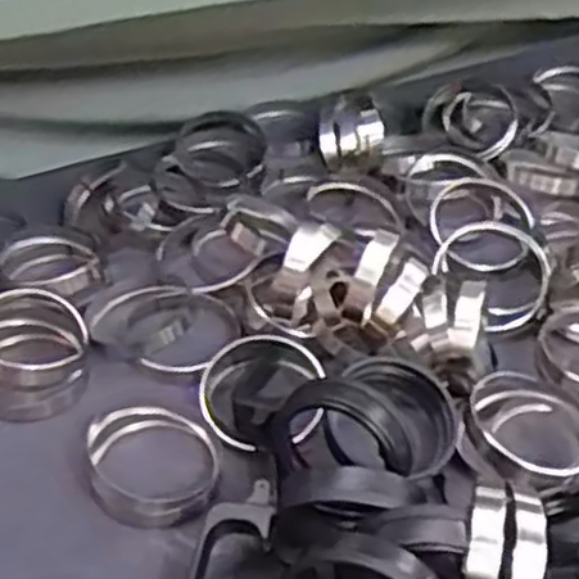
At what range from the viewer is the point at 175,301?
23.88 inches

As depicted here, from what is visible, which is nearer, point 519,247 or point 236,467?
point 236,467

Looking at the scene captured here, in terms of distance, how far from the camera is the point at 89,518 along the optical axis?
48.3 cm

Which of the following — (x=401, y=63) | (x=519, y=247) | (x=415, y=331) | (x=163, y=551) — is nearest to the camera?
(x=163, y=551)

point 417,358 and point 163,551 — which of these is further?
point 417,358

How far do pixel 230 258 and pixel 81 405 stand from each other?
17.5 cm

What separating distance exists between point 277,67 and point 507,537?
0.553 m

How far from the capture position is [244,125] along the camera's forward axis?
0.760 m

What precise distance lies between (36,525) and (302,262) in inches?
8.29

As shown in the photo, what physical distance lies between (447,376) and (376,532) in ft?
0.490

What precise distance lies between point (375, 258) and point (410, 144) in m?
0.267

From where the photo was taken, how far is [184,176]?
724mm

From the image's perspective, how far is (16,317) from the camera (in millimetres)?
575

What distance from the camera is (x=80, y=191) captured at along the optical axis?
69.0 cm

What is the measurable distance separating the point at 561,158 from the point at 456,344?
26.3 centimetres

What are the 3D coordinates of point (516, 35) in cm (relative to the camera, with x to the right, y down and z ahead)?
(22.5, -25.3, 95.6)

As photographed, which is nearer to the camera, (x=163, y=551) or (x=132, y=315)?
(x=163, y=551)

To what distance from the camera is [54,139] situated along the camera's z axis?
0.772 m

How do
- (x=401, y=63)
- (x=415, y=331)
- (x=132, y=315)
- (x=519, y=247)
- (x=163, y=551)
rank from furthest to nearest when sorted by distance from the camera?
(x=401, y=63), (x=519, y=247), (x=132, y=315), (x=415, y=331), (x=163, y=551)

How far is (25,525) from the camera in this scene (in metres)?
0.481

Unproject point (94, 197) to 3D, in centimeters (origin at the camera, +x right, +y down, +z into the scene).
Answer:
(-14.5, -6.8, 69.1)

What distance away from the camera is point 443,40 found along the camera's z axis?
36.25 inches

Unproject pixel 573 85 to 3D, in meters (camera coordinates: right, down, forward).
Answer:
(0.251, -0.180, 0.852)
